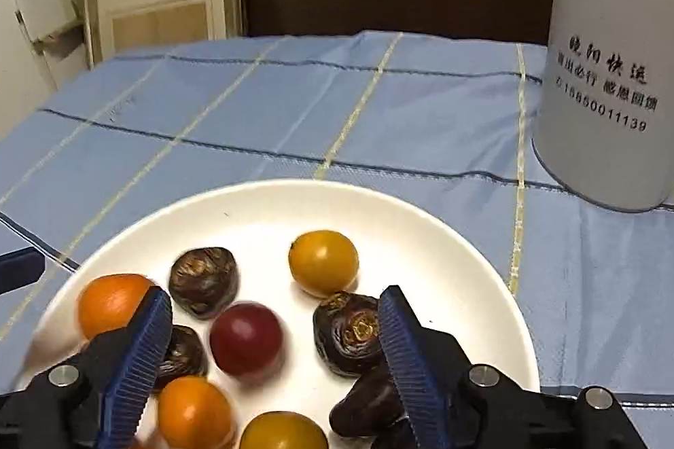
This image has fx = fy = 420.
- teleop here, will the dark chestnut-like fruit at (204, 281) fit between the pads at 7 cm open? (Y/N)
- Y
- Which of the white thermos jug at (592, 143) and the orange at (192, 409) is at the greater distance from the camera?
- The white thermos jug
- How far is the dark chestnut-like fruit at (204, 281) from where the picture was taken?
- 22.5 cm
